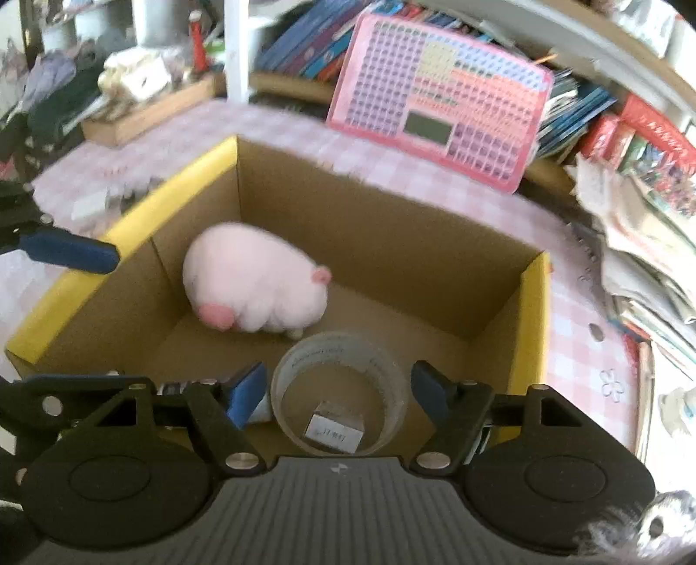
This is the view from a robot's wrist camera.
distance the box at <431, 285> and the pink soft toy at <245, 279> I get 13.9 cm.
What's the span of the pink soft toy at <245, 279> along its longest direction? About 10.6 cm, I think.
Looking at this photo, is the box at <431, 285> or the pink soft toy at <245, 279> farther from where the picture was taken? Probably the box.
